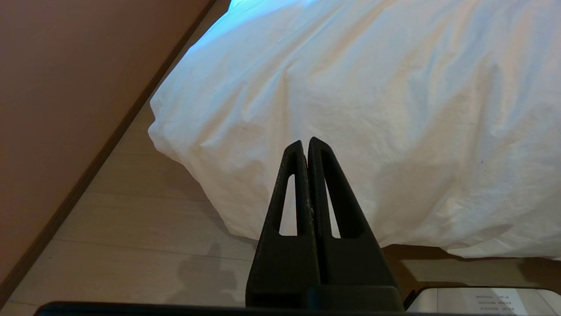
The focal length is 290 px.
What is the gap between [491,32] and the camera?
441 mm

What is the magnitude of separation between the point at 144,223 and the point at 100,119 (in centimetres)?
51.4

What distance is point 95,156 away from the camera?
3.818 feet

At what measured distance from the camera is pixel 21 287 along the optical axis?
34.96 inches

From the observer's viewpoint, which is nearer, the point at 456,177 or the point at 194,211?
the point at 456,177

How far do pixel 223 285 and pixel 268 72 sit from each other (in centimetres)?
65.2

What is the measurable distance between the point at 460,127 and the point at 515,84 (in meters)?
0.095

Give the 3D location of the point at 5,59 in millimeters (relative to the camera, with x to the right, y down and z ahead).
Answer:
(-815, -302, 824)

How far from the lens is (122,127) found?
1310mm

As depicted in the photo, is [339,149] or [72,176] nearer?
[339,149]

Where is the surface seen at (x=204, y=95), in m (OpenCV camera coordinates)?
(-0.145, -0.123, 0.525)

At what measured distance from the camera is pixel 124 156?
1.219 meters

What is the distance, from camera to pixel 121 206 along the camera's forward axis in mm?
1056

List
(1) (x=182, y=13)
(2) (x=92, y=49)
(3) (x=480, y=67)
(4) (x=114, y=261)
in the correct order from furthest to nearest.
(1) (x=182, y=13), (2) (x=92, y=49), (4) (x=114, y=261), (3) (x=480, y=67)

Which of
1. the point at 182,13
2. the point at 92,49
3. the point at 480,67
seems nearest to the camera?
the point at 480,67

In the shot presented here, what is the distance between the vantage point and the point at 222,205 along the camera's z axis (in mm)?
656

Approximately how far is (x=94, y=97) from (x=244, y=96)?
0.977m

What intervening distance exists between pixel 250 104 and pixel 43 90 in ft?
2.906

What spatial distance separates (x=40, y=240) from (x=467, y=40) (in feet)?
4.251

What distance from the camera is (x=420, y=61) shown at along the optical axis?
441 millimetres

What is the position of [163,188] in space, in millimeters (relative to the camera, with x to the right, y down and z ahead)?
(-463, 99, 1094)

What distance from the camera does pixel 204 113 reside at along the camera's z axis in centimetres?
52.0

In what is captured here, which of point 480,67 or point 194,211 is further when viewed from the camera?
point 194,211
